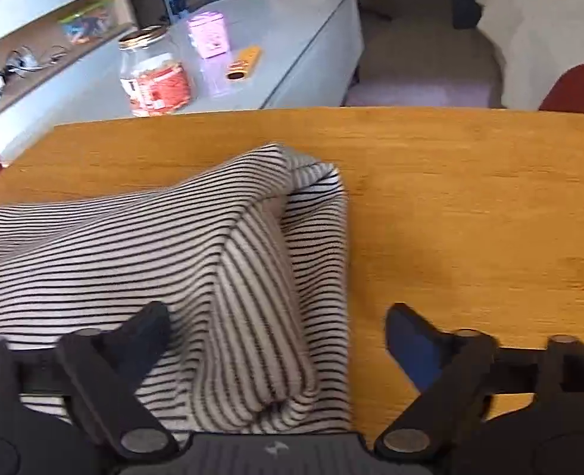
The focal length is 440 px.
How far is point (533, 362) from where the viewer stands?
0.081 metres

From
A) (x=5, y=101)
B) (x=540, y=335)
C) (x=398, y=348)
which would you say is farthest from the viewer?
(x=5, y=101)

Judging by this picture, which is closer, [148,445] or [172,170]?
[148,445]

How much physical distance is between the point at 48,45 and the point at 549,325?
2.825 metres

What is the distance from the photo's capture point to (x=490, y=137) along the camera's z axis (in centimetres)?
26.7

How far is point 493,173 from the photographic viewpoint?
0.240 metres

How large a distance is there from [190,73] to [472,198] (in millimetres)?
756

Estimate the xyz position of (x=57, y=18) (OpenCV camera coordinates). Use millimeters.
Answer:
(-1423, -1307, 2189)

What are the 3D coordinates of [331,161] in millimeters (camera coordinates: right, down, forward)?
(25, -48, 281)

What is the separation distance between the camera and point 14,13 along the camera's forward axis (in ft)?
5.674

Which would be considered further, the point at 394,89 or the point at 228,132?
the point at 394,89

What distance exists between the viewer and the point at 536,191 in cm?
22.0

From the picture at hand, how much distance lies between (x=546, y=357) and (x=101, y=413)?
0.084 metres

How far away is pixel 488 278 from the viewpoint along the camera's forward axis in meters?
0.187

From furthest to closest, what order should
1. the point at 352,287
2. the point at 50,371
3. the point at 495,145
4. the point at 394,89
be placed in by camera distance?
the point at 394,89 → the point at 495,145 → the point at 352,287 → the point at 50,371

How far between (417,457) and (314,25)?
40.77 inches

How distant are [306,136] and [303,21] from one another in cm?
82.7

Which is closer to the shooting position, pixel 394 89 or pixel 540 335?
pixel 540 335

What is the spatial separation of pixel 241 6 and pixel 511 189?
133.0 cm

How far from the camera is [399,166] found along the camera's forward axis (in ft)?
0.863

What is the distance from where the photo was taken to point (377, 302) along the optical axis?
0.626ft

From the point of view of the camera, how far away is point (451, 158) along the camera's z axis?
259mm

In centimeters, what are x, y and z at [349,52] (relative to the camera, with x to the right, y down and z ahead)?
(17.7, -55.2, 124.8)
